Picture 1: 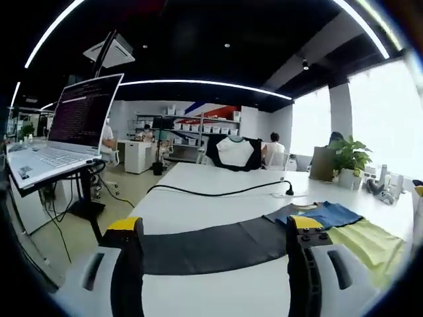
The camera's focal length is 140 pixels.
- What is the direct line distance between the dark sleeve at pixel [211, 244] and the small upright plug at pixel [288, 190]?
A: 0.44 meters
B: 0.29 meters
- A
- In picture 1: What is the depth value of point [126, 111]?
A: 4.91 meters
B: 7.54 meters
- A
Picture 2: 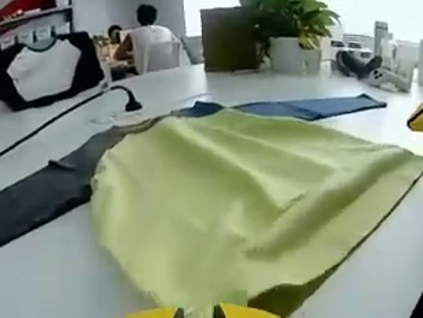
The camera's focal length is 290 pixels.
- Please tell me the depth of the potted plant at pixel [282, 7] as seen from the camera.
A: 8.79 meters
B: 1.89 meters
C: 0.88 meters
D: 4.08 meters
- C
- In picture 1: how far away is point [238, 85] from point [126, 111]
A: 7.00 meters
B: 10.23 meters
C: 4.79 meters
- C
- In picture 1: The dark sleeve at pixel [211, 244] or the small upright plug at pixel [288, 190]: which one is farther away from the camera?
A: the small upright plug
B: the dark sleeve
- A
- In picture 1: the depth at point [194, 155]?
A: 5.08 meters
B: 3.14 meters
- A
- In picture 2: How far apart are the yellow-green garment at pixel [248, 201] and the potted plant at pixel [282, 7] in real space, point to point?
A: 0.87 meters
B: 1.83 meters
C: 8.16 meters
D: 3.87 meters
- A
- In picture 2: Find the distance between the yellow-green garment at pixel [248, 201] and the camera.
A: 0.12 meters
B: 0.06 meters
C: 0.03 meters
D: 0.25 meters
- D
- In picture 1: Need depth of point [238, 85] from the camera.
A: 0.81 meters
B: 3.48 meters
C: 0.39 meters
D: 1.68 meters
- B
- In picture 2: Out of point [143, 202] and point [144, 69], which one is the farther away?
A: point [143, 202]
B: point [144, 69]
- B
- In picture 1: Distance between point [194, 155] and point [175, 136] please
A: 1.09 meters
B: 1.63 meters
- A
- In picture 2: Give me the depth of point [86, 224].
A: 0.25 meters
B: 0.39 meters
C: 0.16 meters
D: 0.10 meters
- A
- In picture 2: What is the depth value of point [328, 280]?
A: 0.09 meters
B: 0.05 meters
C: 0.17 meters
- C
